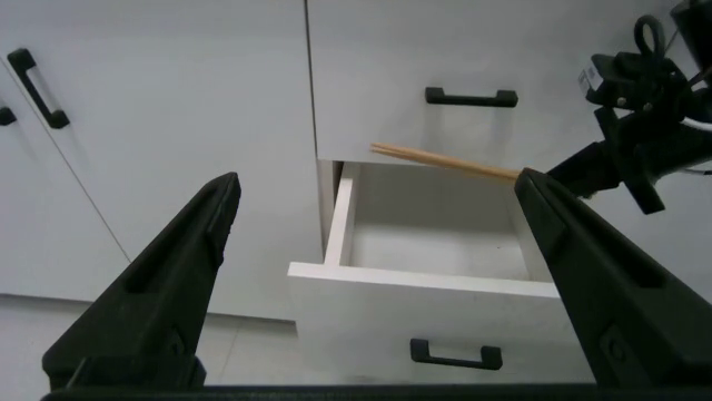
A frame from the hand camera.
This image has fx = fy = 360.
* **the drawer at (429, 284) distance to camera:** 0.359 m
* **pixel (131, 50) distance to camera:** 0.420 m
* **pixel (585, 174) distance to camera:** 0.339 m
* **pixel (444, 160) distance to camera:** 0.455 m
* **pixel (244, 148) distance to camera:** 0.498 m
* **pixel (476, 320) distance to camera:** 0.387 m
